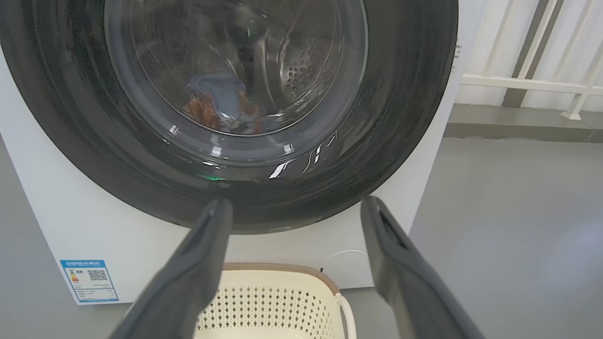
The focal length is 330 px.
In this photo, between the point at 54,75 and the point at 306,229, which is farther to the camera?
the point at 306,229

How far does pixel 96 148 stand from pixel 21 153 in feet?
0.377

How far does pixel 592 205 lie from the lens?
95.5 cm

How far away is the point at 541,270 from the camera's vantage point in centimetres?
72.8

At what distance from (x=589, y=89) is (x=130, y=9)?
162.9 cm

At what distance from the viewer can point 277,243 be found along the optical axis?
1.748 ft

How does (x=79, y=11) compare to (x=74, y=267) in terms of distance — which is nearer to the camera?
(x=79, y=11)

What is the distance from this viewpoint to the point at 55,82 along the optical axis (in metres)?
0.319

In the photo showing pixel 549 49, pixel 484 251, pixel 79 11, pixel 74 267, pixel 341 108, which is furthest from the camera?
pixel 549 49

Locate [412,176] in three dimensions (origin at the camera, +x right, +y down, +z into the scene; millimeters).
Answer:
(166, 11, 489)

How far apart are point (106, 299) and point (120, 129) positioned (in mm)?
350

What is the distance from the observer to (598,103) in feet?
4.358

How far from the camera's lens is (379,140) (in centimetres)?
39.8

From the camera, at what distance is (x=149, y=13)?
34.8cm

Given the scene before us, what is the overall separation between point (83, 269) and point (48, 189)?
6.35 inches

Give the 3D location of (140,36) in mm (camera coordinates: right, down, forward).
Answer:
(-184, -152, 359)

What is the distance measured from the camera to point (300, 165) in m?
0.424
